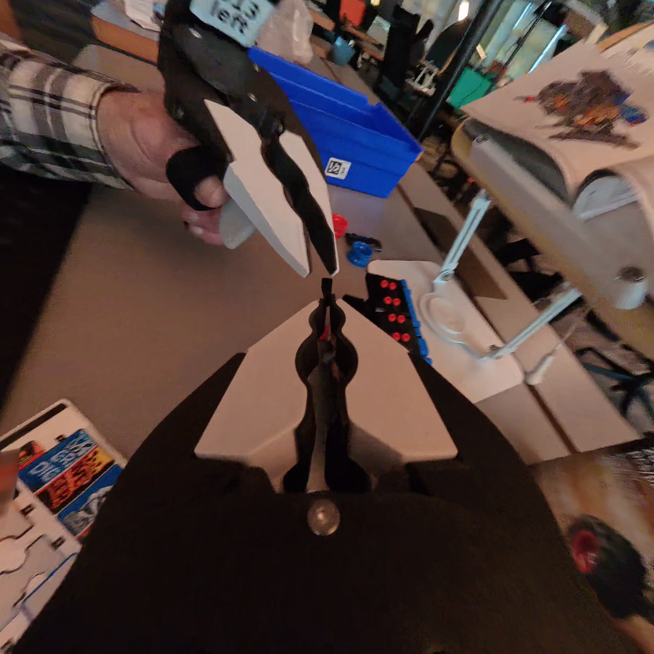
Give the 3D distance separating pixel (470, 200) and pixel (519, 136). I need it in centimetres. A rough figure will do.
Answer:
246
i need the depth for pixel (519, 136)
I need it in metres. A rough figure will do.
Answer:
0.23
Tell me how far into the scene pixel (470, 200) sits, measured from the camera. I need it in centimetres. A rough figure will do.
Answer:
229
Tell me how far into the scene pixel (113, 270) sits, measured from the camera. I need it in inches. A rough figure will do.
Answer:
9
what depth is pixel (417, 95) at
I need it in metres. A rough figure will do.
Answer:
2.13
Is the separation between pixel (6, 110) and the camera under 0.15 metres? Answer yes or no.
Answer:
No
